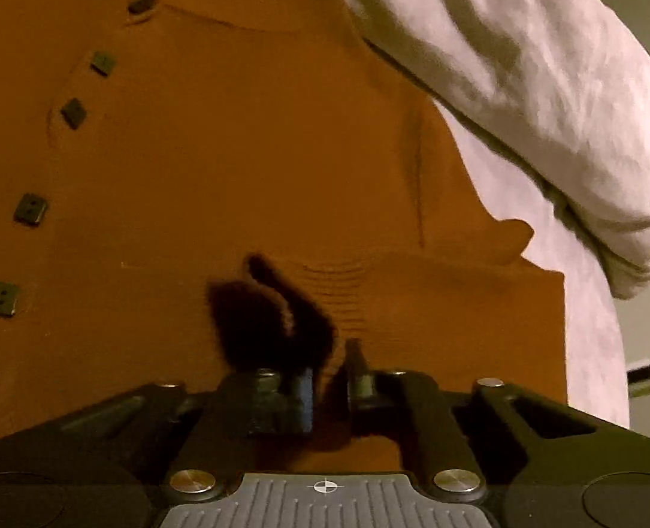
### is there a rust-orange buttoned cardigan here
yes

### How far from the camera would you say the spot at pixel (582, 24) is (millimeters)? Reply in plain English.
Around 311mm.

